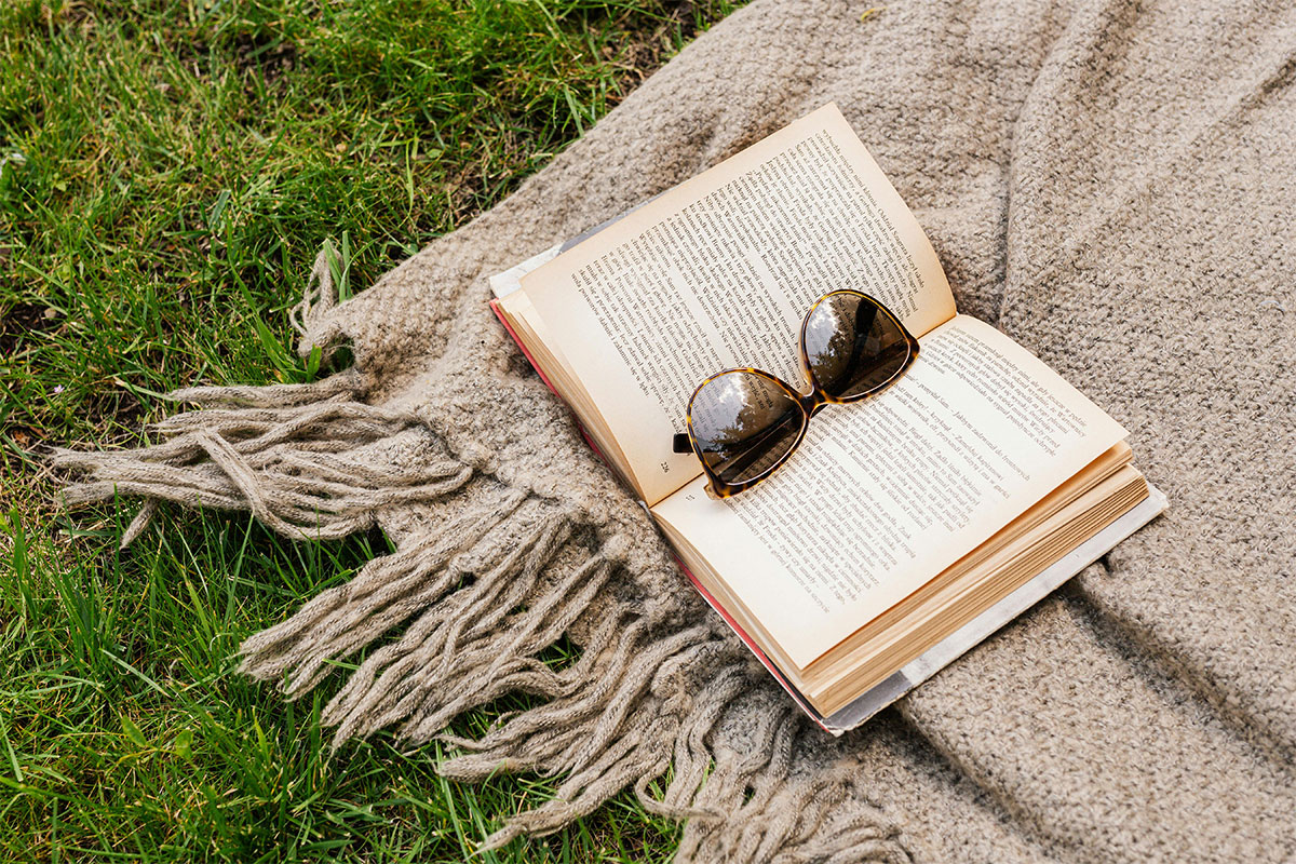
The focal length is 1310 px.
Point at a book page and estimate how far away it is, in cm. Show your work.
Location: (894, 486)
Opposite edges: (731, 586), (1069, 385)
Apparent size = √((1069 − 731)² + (586 − 385)²) = 393 px
Real size ≈ 19.0 cm
Depth = focal length × real size / apparent size = 1310 × 19.0 / 393 = 63.3 cm
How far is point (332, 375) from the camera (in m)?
0.726
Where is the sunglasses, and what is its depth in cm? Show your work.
Location: (778, 409)
Opposite edges: (700, 459), (894, 316)
Apparent size = √((894 − 700)² + (459 − 316)²) = 241 px
Real size ≈ 12.0 cm
Depth = focal length × real size / apparent size = 1310 × 12.0 / 241 = 65.2 cm
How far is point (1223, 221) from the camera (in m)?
0.693
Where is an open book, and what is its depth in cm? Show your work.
Location: (862, 468)
Opposite edges: (608, 225), (1028, 597)
Apparent size = √((1028 − 608)² + (597 − 225)²) = 561 px
Real size ≈ 27.9 cm
Depth = focal length × real size / apparent size = 1310 × 27.9 / 561 = 65.1 cm
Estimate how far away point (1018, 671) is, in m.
0.632
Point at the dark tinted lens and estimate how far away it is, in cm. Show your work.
Location: (744, 423)
Opposite edges: (693, 440), (799, 407)
Apparent size = √((799 − 693)² + (440 − 407)²) = 111 px
Real size ≈ 5.5 cm
Depth = focal length × real size / apparent size = 1310 × 5.5 / 111 = 64.9 cm
